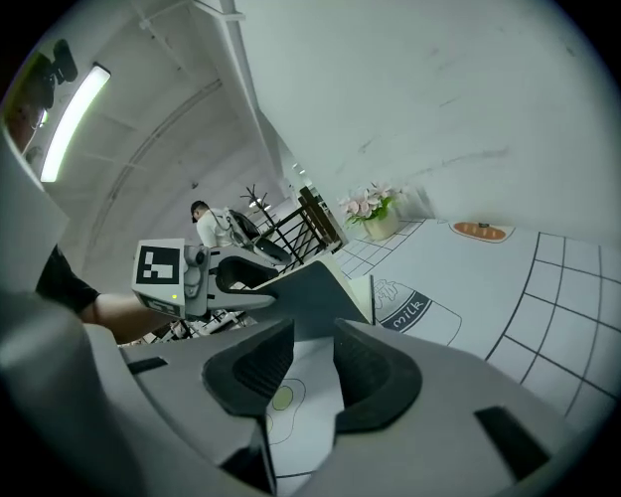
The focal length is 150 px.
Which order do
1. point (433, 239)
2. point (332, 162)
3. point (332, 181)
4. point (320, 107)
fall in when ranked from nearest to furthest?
1. point (433, 239)
2. point (320, 107)
3. point (332, 162)
4. point (332, 181)

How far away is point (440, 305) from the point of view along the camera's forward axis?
17.7cm

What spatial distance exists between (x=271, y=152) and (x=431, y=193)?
286.5 centimetres

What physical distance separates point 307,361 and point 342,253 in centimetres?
39.2

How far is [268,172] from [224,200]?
168.4 cm

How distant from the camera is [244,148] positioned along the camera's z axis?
3.70 m

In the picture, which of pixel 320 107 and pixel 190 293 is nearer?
pixel 190 293

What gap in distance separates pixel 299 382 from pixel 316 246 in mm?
2811

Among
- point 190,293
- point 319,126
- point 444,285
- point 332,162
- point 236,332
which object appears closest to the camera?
point 236,332

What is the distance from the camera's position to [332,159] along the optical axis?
0.74 meters

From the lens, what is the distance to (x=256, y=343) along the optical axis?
0.206ft

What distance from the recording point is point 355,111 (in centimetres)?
36.8

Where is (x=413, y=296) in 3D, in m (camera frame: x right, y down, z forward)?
(0.180, 0.085, 0.224)

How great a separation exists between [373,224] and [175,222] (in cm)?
552.5

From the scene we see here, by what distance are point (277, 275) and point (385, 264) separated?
26.3 centimetres

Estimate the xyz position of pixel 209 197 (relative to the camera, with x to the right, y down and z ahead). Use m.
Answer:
(-3.130, -1.563, 3.975)

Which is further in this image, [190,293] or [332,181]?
[332,181]

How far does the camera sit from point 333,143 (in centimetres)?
62.3

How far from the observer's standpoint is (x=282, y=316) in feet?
0.81

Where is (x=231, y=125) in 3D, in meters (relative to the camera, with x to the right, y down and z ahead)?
(-1.858, -2.829, 2.634)

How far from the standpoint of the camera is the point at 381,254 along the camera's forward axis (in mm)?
395

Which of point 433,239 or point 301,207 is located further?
point 301,207

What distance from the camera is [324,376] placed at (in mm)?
201
